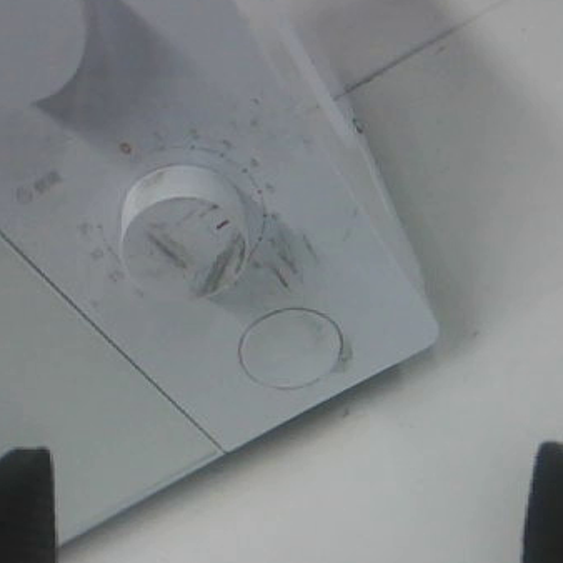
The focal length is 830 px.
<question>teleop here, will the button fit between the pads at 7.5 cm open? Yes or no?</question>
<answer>Yes</answer>
